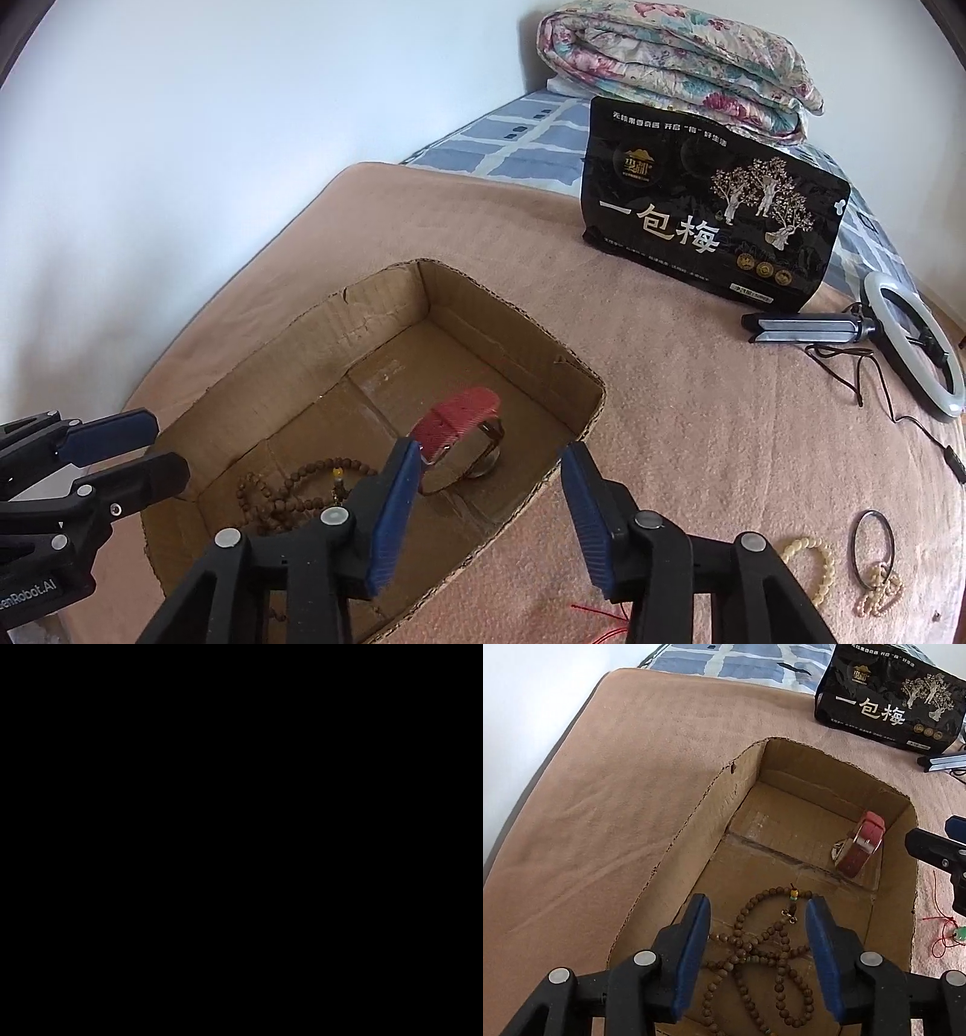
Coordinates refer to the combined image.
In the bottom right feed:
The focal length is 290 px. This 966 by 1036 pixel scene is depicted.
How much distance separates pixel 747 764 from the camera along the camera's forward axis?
0.27 metres

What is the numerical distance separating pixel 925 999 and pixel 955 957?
249mm

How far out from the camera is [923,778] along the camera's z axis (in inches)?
14.18

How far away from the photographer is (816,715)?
405mm

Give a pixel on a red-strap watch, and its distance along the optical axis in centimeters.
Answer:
(860, 845), 22.2 centimeters

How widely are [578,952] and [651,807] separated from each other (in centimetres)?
15.5

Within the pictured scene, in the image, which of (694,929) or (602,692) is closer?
(694,929)

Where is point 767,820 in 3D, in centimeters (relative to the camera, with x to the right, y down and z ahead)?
(4.2, -1.9, 28.3)

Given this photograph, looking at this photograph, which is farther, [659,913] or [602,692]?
[602,692]

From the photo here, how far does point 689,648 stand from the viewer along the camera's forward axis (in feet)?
1.90

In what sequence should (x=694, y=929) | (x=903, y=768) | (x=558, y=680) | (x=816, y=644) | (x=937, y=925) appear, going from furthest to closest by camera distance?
(x=816, y=644) > (x=903, y=768) > (x=558, y=680) > (x=937, y=925) > (x=694, y=929)

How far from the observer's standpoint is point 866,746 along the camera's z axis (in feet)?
1.27

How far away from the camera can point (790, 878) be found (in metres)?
0.25

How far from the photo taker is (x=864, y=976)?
0.07 m

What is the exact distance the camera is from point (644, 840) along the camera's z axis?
266mm

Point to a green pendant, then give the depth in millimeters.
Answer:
[963,934], 224 millimeters

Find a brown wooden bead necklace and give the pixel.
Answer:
(741, 956)

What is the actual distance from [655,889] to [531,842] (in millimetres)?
168

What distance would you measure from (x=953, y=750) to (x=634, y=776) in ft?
1.84

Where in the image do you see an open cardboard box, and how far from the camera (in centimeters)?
(679, 857), 20.6 centimeters

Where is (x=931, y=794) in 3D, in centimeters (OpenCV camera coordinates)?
(29.5, -6.4, 34.3)
